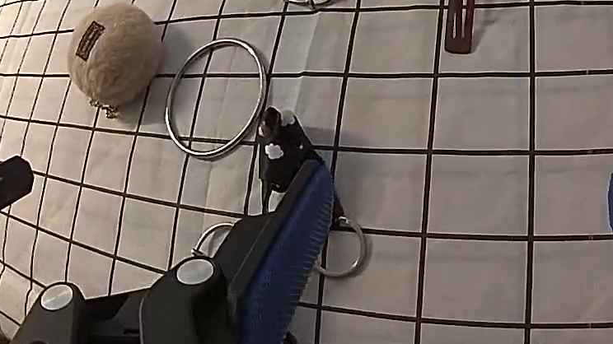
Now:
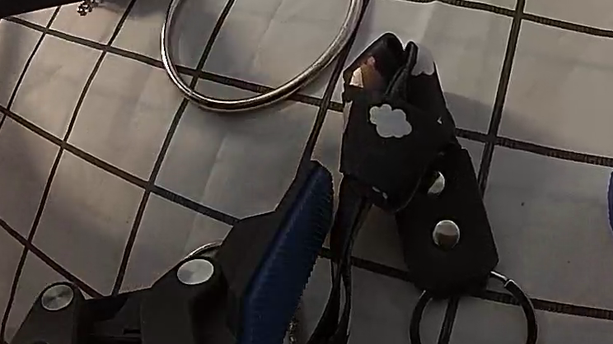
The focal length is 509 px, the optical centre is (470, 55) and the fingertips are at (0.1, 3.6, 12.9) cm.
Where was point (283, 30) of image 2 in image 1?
[229, 106]
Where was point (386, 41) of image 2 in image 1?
[269, 111]
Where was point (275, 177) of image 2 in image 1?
[238, 186]
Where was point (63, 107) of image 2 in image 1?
[119, 173]
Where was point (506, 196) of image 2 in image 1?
[345, 178]
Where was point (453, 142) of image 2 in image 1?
[313, 154]
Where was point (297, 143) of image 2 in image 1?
[247, 166]
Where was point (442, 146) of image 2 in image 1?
[303, 158]
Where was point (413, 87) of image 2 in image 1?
[282, 132]
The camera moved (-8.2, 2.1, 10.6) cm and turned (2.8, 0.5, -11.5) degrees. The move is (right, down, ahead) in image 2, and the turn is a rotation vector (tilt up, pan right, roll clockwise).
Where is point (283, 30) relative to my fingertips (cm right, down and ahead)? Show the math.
Same point in image 1: (229, 106)
Lens distortion: too large to triangulate
Estimated depth ≈ 14.9 cm
Right of the camera ≈ -5.8 cm
Down from the camera ≈ -0.8 cm
From the fingertips = (right, down, depth) - fingertips = (-5.8, -0.8, 14.9) - (0.1, 3.6, 12.9) = (-5.9, -4.4, 2.0) cm
Between the fingers? no
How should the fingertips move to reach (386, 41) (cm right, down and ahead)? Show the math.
Same point in image 1: (269, 111)
Lens distortion: too large to triangulate
Estimated depth ≈ 11.6 cm
Right of the camera = (x - centre x) * depth / focal length = (386 - 470) * 11.6 / 509 = -1.9 cm
Down from the camera = (y - centre y) * depth / focal length = (41 - 55) * 11.6 / 509 = -0.3 cm
From the fingertips = (right, down, depth) - fingertips = (-1.9, -0.3, 11.6) - (0.1, 3.6, 12.9) = (-2.0, -3.9, -1.3) cm
Between the fingers? no
